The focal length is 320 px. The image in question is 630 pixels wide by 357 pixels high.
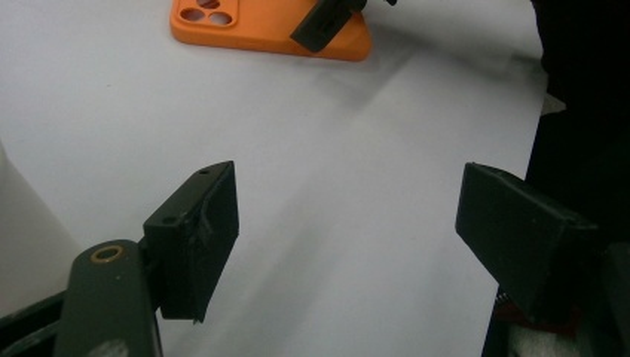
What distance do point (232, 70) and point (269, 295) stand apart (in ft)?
0.509

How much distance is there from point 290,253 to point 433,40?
250 millimetres

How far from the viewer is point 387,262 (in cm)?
17.2

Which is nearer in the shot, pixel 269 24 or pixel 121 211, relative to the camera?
pixel 121 211

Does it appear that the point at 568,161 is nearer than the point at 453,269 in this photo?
No

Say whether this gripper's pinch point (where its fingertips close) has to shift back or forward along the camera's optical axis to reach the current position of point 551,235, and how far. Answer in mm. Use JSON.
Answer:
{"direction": "back", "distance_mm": 42}

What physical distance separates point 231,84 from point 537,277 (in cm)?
20.1

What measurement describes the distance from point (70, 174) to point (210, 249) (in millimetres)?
131

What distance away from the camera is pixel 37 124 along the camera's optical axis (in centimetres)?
17.3

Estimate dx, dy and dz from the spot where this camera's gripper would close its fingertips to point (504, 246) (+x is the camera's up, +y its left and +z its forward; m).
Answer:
(-0.016, -0.040, -0.028)

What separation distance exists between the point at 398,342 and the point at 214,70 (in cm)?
20.0

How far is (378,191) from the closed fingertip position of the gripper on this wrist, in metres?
0.090

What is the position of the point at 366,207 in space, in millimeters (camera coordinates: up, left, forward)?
(-17, -30, 188)

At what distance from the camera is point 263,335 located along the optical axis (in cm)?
14.1

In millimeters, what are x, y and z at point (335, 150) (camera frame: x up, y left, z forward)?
(18, -13, 206)

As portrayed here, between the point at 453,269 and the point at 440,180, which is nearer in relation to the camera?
the point at 453,269

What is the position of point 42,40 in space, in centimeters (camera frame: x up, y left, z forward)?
(8.8, 17.5, 20.5)

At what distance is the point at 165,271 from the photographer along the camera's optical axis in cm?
6.7

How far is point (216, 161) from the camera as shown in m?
0.184

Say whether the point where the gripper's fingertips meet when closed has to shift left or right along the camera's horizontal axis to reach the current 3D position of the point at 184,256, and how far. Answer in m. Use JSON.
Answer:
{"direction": "left", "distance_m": 0.037}

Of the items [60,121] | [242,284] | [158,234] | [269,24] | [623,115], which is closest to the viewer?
[158,234]

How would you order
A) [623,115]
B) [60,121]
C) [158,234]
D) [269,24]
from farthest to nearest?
[623,115] > [269,24] > [60,121] > [158,234]

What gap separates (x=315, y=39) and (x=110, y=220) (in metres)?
0.166

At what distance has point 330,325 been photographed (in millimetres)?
149

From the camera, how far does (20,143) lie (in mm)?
165

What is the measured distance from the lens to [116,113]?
187 millimetres

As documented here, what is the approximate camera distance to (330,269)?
16.4cm
